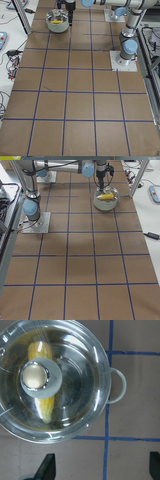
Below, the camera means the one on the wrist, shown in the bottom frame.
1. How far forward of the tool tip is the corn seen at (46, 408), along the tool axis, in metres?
0.168m
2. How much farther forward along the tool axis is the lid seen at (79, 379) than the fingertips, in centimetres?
23.2cm
